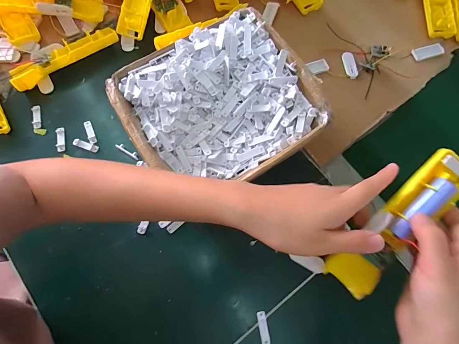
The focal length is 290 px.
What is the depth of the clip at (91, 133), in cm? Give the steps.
Endpoints: (87, 120), (93, 144)
True size ≈ 3.5 cm
Apparent size = √((93 - 87)² + (144 - 120)²) = 25 px
Distance from the camera = focal length · true size / apparent size = 290 · 3.5 / 25 = 40.6 cm
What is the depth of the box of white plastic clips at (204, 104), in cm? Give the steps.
Endpoints: (138, 152), (304, 64)
True size ≈ 25.5 cm
Apparent size = √((304 - 138)² + (152 - 64)²) = 188 px
Distance from the camera = focal length · true size / apparent size = 290 · 25.5 / 188 = 39.3 cm
